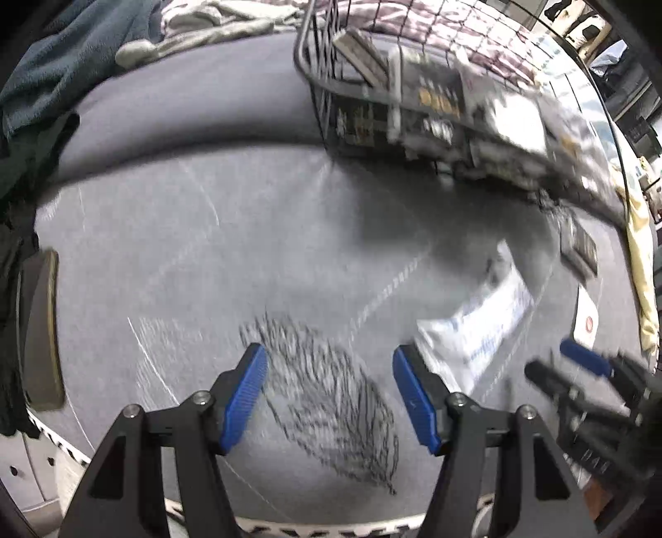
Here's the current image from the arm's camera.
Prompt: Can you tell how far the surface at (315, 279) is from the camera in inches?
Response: 6.1

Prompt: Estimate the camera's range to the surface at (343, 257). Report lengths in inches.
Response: 6.3

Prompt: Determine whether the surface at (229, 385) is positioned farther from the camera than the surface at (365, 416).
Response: no

